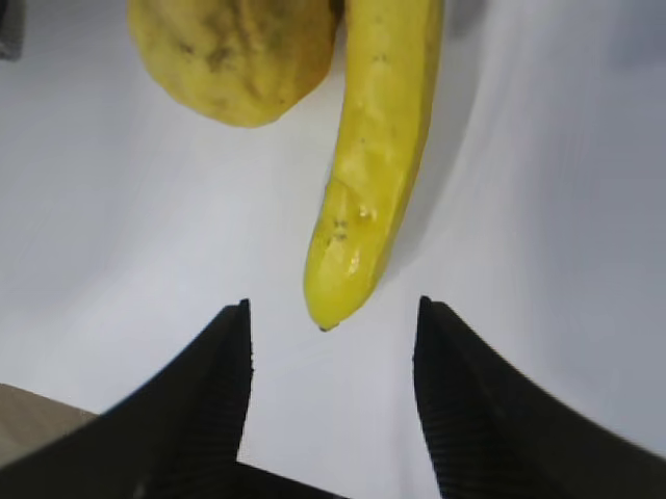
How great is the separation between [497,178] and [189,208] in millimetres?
146

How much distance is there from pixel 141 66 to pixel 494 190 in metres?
0.168

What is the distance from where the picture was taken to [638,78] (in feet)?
0.646

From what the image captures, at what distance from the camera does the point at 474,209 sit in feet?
0.740

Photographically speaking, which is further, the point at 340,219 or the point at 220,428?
the point at 340,219

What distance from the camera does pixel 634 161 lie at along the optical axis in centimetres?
20.6

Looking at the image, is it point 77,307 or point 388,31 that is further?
point 77,307

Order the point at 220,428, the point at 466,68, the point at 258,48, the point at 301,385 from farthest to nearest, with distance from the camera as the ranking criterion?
the point at 301,385
the point at 466,68
the point at 258,48
the point at 220,428

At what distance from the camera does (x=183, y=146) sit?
242 millimetres

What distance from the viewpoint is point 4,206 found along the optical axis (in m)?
0.272

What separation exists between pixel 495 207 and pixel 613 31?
7.9cm

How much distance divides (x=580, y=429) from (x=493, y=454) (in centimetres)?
1.2

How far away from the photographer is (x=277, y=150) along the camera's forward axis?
23.4 cm

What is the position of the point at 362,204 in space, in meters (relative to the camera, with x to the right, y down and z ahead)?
(0.010, -0.010, 0.191)

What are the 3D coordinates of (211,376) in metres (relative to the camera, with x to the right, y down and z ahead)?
(-0.021, 0.025, 0.087)

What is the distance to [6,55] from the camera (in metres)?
0.192

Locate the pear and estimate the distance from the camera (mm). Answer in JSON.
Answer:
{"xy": [233, 51], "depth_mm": 156}

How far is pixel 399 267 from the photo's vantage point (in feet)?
0.792
